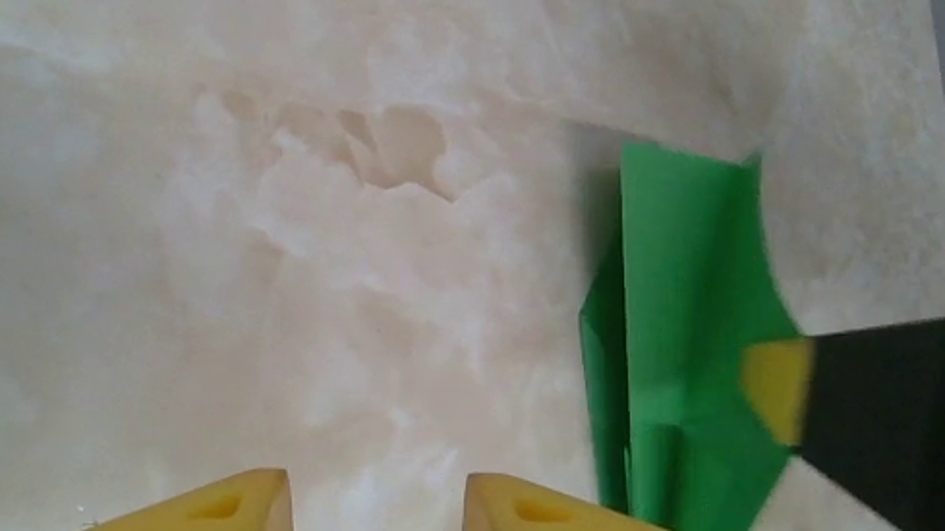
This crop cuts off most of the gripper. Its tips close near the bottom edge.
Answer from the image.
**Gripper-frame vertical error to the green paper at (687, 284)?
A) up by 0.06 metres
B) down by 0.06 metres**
B

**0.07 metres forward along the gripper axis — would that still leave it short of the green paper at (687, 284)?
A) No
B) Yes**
B

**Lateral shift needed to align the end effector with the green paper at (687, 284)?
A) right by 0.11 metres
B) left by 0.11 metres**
A

